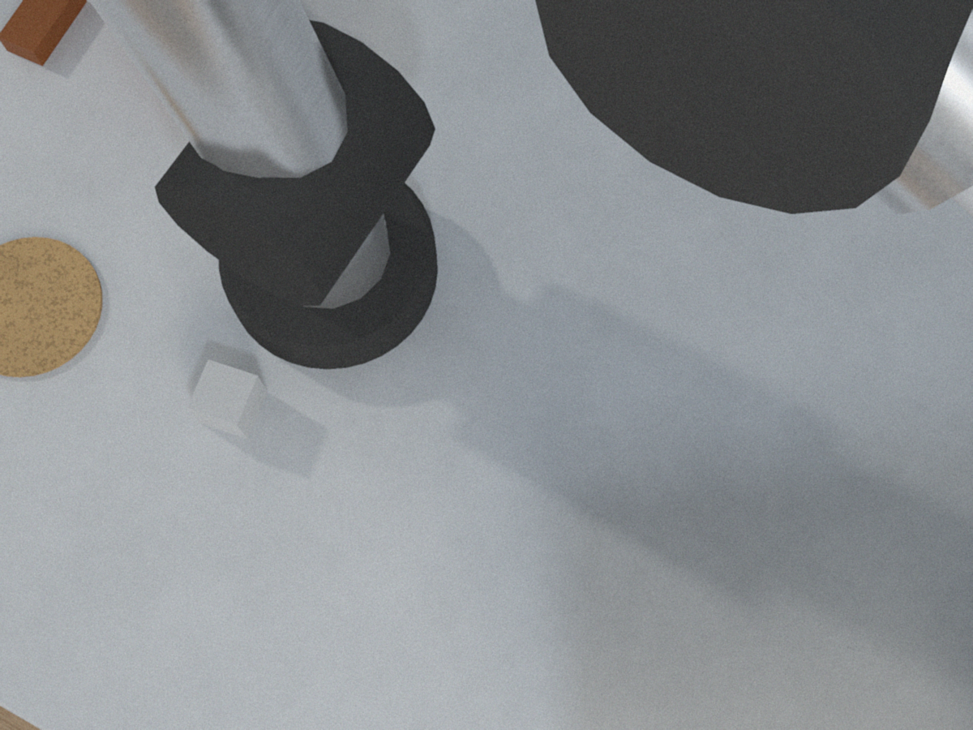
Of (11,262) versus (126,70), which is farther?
(126,70)

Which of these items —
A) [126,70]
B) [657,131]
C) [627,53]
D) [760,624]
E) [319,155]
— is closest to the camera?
[627,53]

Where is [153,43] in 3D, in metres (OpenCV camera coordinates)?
(-0.135, -0.130, 0.484)

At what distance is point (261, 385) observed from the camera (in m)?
0.715

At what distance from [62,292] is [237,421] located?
0.510 ft

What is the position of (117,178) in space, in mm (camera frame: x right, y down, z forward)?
(-241, -122, 780)

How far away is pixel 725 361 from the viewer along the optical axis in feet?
2.411

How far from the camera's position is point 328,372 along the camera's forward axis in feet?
2.412

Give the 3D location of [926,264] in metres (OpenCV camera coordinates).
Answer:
(0.278, -0.063, 0.754)

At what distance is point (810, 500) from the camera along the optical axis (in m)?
0.706

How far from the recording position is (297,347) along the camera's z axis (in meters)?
0.705

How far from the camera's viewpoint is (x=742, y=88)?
0.291 meters

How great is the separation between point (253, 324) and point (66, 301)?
132 millimetres

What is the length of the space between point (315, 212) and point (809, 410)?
0.330 metres

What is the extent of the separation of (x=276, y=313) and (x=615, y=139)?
25.2 cm

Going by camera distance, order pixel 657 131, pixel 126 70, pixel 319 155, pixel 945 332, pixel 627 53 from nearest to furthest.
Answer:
pixel 627 53 < pixel 657 131 < pixel 319 155 < pixel 945 332 < pixel 126 70

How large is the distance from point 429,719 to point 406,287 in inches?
9.83

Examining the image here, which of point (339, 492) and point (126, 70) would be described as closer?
point (339, 492)

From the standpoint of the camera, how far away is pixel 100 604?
0.690 m

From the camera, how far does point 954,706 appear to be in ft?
2.189

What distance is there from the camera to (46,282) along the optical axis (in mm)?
752

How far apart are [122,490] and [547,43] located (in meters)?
0.484

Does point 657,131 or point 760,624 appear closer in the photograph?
point 657,131
